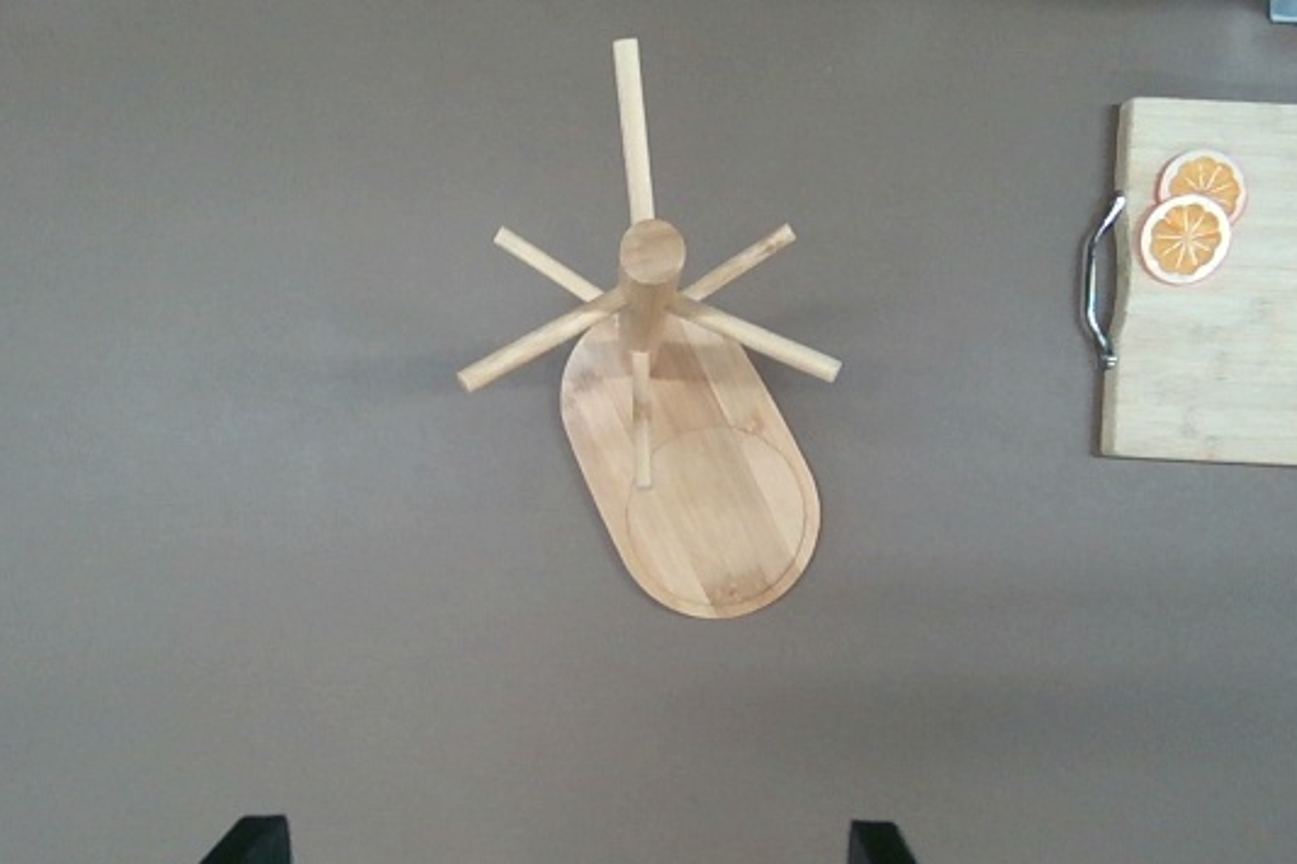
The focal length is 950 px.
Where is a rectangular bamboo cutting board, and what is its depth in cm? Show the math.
Position in the image: (1213, 380)
Edges: (1249, 461), (1264, 106)
Size in pixels = √((1264 − 1249)² + (461 − 106)²) = 355 px
Real size ≈ 23.6 cm
Distance from the camera = focal length × real size / size in pixels = 950 × 23.6 / 355 = 63.2 cm
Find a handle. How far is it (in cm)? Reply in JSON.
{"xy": [1088, 276], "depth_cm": 63.5}
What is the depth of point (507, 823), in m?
0.641
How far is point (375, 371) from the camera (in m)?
0.630
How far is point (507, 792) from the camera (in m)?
0.640
